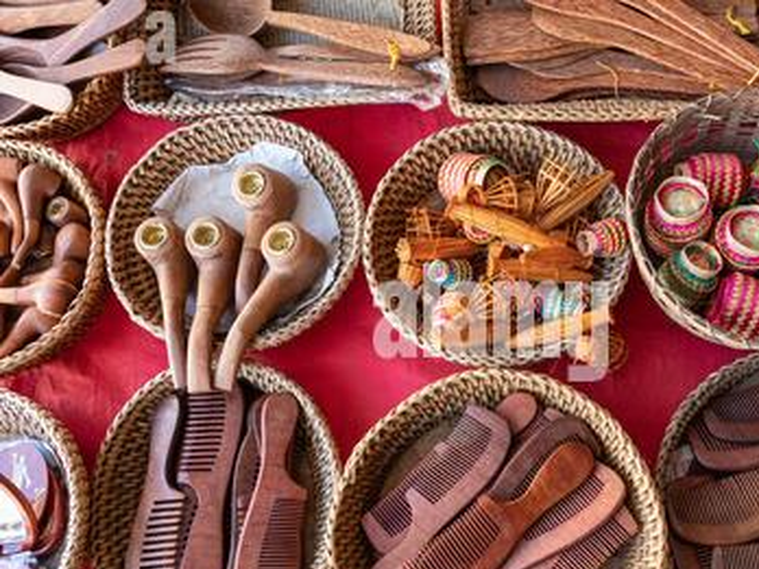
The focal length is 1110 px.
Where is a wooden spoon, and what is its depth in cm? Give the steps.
Location: (267, 62)
Opposite edges: (177, 53), (426, 79)
Span in pixels = sqrt((426 - 177)^2 + (79 - 53)^2) = 250 px
Real span ≈ 21.0 cm
Distance = focal length * real span / span in pixels = 1110 * 21.0 / 250 = 93.2 cm
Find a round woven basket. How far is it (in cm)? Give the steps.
Location: (441, 408)
Opposite edges: (341, 487), (664, 535)
Span in pixels = sqrt((664 - 341)^2 + (535 - 487)^2) = 327 px
Real span ≈ 23.5 cm
Distance = focal length * real span / span in pixels = 1110 * 23.5 / 327 = 79.8 cm
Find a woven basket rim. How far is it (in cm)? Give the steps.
Location: (509, 382)
Opposite edges: (343, 478), (657, 495)
Span in pixels = sqrt((657 - 343)^2 + (495 - 478)^2) = 314 px
Real span ≈ 22.1 cm
Distance = focal length * real span / span in pixels = 1110 * 22.1 / 314 = 78.1 cm
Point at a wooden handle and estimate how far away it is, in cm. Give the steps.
Location: (356, 35)
Opposite edges: (267, 16), (435, 53)
Span in pixels = sqrt((435 - 267)^2 + (53 - 16)^2) = 172 px
Real span ≈ 14.3 cm
Distance = focal length * real span / span in pixels = 1110 * 14.3 / 172 = 92.3 cm
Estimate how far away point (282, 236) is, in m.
0.841
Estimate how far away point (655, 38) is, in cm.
91.5
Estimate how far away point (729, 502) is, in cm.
81.5
